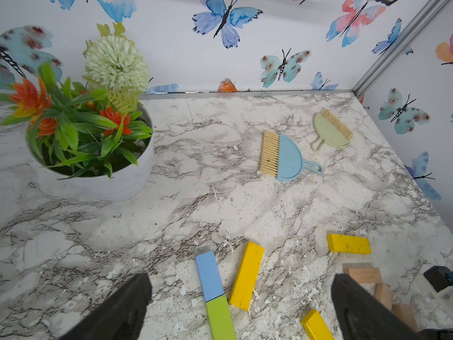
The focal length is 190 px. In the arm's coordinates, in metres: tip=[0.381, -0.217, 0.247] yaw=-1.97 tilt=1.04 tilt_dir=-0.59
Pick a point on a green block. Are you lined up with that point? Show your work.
Green block: pixel (220, 320)
Going straight down, the gripper lands at: (194, 291)
Offset right in the image: about 0.040 m
Offset up in the image: about -0.033 m
Image right, in the arm's axes = (cos(yaw), sin(yaw)) = (cos(-1.97), sin(-1.97)) = (-0.389, -0.921)
Image up, in the arm's axes = (-sin(yaw), cos(yaw)) = (0.921, -0.389)
Move = offset right * image right + offset up * image up = 0.040 * (-0.389, -0.921) + (-0.033) * (0.921, -0.389) = (-0.046, -0.024) m
Goal = tip + move = (0.381, -0.217) + (-0.046, -0.024) = (0.335, -0.241) m
Length of the move = sqrt((-0.046)^2 + (-0.024)^2) = 0.052 m
Lined up (within 0.02 m)? 0.052 >= 0.02, so no
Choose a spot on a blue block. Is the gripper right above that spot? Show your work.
Blue block: pixel (209, 275)
Going straight down, the gripper lands at: (194, 291)
Offset right in the image: about 0.020 m
Offset up in the image: about 0.019 m
Image right, in the arm's axes = (cos(yaw), sin(yaw)) = (cos(-1.97), sin(-1.97)) = (-0.389, -0.921)
Image up, in the arm's axes = (-sin(yaw), cos(yaw)) = (0.921, -0.389)
Move = offset right * image right + offset up * image up = 0.020 * (-0.389, -0.921) + 0.019 * (0.921, -0.389) = (0.010, -0.026) m
Goal = tip + move = (0.381, -0.217) + (0.010, -0.026) = (0.391, -0.243) m
Length of the move = sqrt(0.010^2 + (-0.026)^2) = 0.028 m
Lined up (within 0.02 m)? 0.028 >= 0.02, so no
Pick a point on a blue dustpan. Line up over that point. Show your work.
Blue dustpan: pixel (292, 163)
Going straight down, the gripper lands at: (194, 291)
Offset right in the image: about 0.198 m
Offset up in the image: about 0.241 m
Image right, in the arm's axes = (cos(yaw), sin(yaw)) = (cos(-1.97), sin(-1.97)) = (-0.389, -0.921)
Image up, in the arm's axes = (-sin(yaw), cos(yaw)) = (0.921, -0.389)
Move = offset right * image right + offset up * image up = 0.198 * (-0.389, -0.921) + 0.241 * (0.921, -0.389) = (0.145, -0.276) m
Goal = tip + move = (0.381, -0.217) + (0.145, -0.276) = (0.526, -0.493) m
Length of the move = sqrt(0.145^2 + (-0.276)^2) = 0.312 m
Lined up already (within 0.02 m)? 0.312 >= 0.02, so no
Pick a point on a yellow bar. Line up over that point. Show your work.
Yellow bar: pixel (249, 269)
Going straight down, the gripper lands at: (194, 291)
Offset right in the image: about 0.083 m
Offset up in the image: about 0.027 m
Image right, in the arm's axes = (cos(yaw), sin(yaw)) = (cos(-1.97), sin(-1.97)) = (-0.389, -0.921)
Image up, in the arm's axes = (-sin(yaw), cos(yaw)) = (0.921, -0.389)
Move = offset right * image right + offset up * image up = 0.083 * (-0.389, -0.921) + 0.027 * (0.921, -0.389) = (-0.007, -0.087) m
Goal = tip + move = (0.381, -0.217) + (-0.007, -0.087) = (0.374, -0.304) m
Length of the move = sqrt((-0.007)^2 + (-0.087)^2) = 0.087 m
Lined up already (within 0.02 m)? 0.087 >= 0.02, so no
